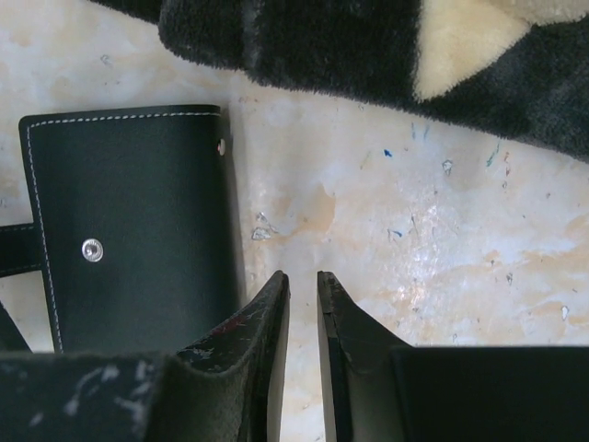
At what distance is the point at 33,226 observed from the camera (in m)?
0.16

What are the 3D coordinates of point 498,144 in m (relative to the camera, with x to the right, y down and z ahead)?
(0.085, -0.032, 0.161)

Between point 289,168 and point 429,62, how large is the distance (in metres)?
0.08

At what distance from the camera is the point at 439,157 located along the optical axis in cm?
16.4

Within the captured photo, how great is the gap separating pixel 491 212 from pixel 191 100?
135 millimetres

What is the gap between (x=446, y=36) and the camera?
10.2 cm

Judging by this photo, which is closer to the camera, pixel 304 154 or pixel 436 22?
pixel 436 22

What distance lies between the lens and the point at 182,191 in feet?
0.51

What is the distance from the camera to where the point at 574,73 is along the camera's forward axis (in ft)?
0.34

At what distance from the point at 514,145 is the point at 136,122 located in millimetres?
151

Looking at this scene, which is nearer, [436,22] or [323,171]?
[436,22]

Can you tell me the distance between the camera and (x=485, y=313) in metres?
0.17

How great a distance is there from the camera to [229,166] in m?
0.17

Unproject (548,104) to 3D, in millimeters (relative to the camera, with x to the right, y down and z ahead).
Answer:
(74, -34, 112)

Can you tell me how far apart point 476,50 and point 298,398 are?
15.9 centimetres

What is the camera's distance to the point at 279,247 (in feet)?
0.57

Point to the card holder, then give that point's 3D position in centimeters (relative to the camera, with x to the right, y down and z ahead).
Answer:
(132, 222), at (-6.2, 0.1, 15.7)

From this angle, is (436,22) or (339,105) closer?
(436,22)
